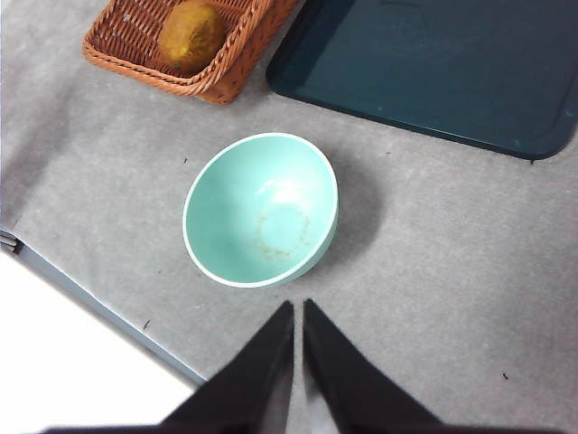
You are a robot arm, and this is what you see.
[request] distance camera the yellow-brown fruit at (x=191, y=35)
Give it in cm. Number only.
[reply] 40.4
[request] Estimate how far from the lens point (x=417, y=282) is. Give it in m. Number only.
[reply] 0.291
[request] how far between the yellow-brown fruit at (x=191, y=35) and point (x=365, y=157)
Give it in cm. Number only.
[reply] 21.5
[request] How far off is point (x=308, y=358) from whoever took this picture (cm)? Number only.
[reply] 10.3
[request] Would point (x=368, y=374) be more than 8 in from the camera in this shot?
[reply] nope
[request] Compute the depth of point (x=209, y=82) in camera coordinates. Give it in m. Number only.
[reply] 0.352
